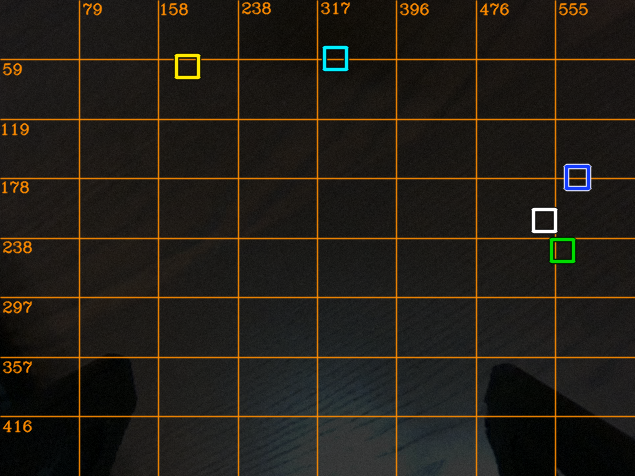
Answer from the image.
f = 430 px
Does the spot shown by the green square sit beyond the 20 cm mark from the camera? Yep
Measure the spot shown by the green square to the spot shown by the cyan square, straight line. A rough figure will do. It comes to 18 cm.
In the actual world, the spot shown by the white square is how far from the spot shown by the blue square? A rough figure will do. Looks like 3 cm.
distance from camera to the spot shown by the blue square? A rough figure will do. Its depth is about 25 cm.
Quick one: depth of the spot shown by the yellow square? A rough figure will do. Depth: 27 cm.
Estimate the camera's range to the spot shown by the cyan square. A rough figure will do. Close to 26 cm.
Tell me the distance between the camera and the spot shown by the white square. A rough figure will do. It's roughly 25 cm from the lens.
